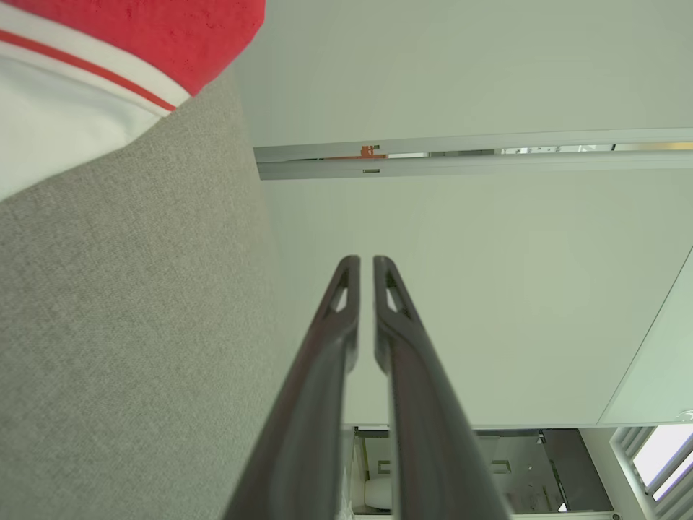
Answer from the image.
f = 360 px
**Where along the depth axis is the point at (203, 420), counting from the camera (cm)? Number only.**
26.2

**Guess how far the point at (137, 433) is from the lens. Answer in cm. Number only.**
19.9

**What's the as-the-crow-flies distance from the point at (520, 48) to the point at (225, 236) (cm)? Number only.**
58.4

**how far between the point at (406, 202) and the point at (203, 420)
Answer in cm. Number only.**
59.0

